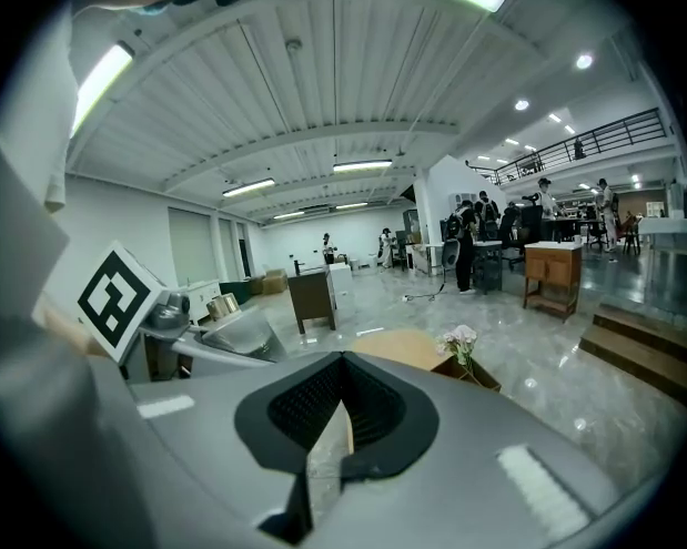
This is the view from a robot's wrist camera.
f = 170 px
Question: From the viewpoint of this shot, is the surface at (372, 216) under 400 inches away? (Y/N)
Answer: Y

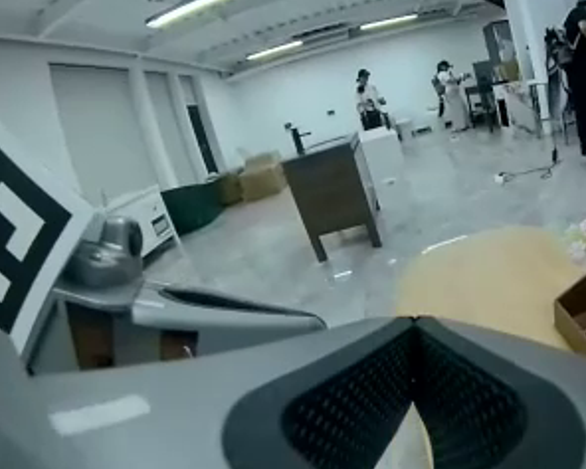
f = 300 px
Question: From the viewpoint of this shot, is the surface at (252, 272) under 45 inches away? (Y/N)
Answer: N

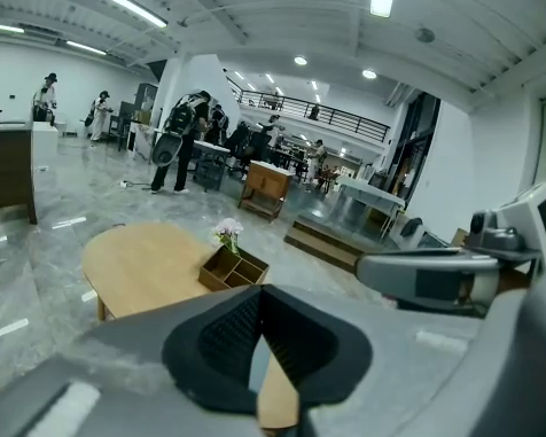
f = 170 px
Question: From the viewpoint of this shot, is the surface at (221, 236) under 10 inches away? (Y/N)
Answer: N

